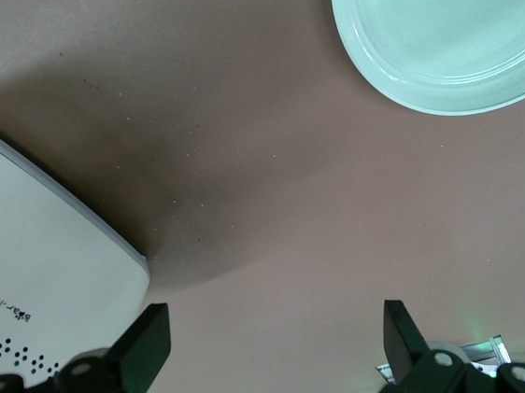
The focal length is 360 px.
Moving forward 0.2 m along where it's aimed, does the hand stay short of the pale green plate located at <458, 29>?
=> nope
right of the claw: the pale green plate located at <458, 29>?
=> yep
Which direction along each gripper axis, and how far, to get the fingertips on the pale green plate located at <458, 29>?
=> right: 0.122 m, then up: 0.156 m, then forward: 0.108 m
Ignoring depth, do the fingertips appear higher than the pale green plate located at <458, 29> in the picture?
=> nope
